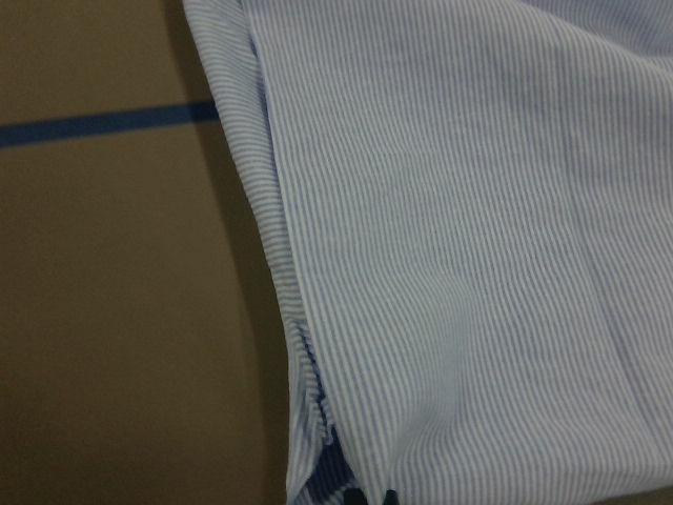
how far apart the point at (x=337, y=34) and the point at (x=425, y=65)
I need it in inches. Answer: About 1.5 inches.
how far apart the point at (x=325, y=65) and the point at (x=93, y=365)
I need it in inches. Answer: About 5.7 inches.
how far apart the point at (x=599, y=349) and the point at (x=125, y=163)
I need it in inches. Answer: About 7.9 inches.
